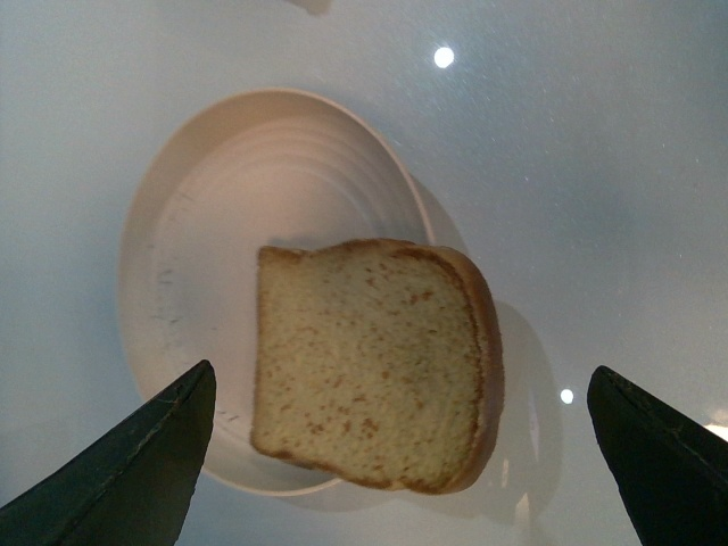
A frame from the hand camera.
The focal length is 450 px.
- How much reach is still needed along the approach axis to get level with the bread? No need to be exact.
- 7 cm in the pointing direction.
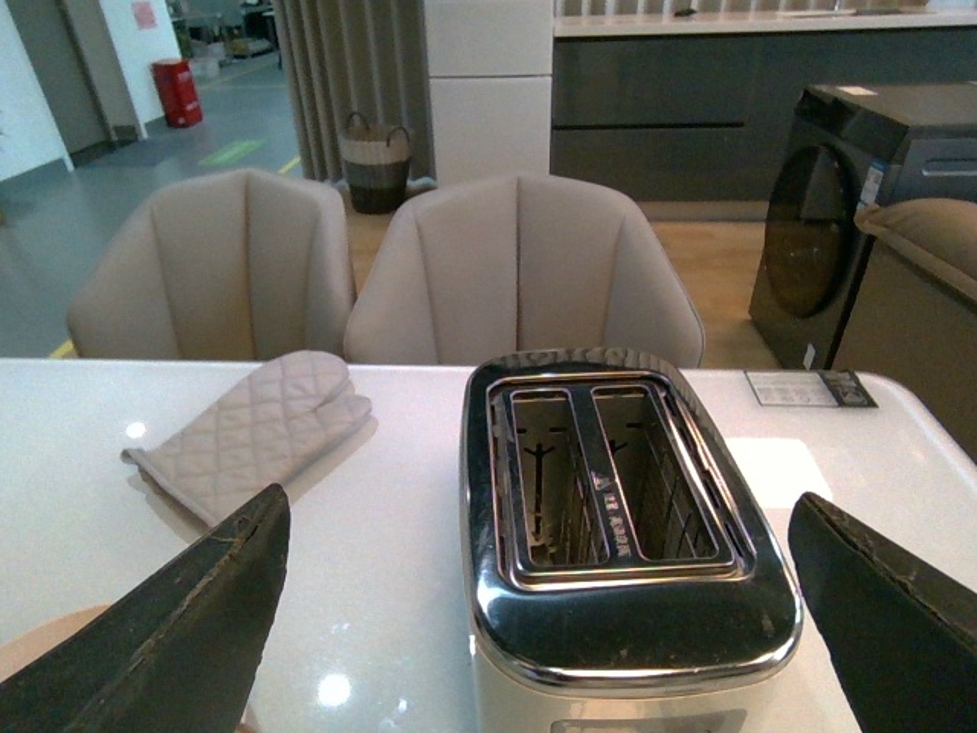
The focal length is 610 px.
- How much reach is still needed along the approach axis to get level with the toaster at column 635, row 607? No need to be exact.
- 10 cm in the pointing direction.
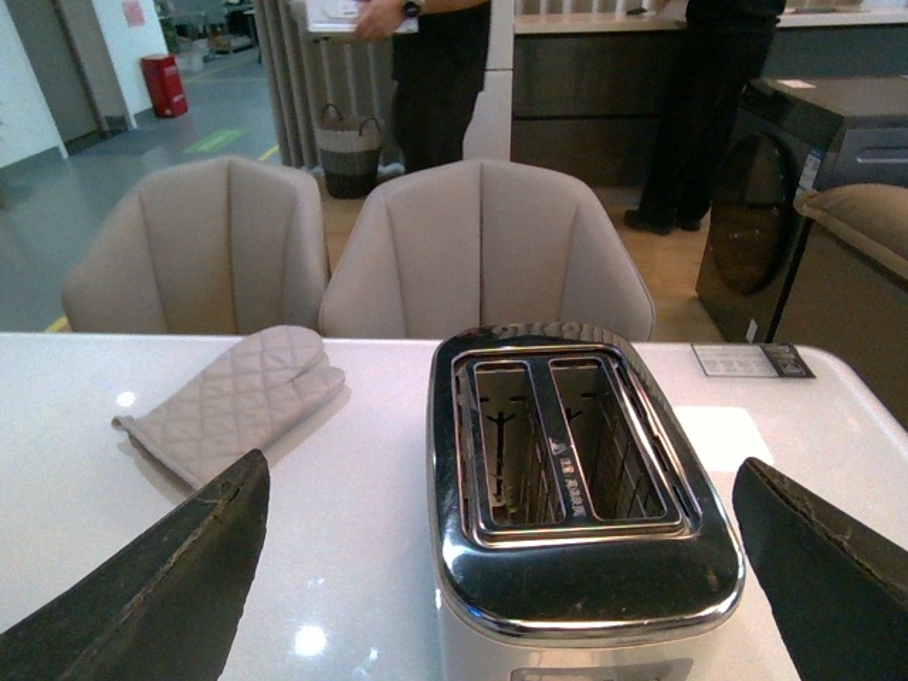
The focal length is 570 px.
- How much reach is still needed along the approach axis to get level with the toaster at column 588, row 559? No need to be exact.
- 10 cm in the pointing direction.
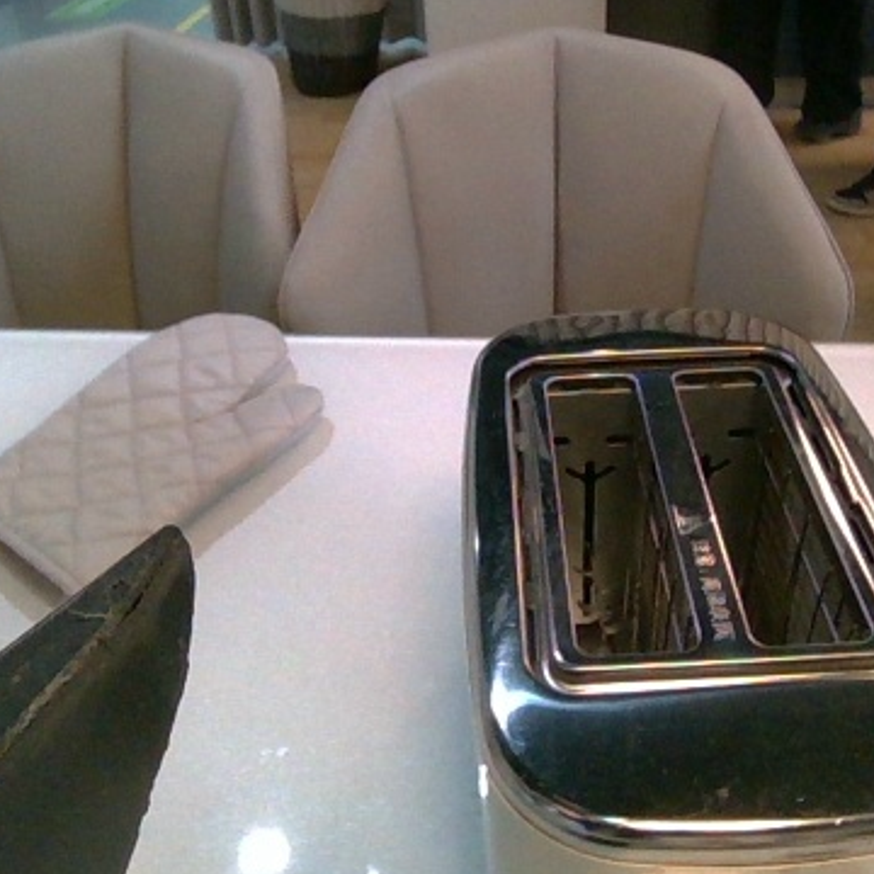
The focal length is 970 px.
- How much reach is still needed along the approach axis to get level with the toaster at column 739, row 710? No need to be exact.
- 11 cm in the pointing direction.
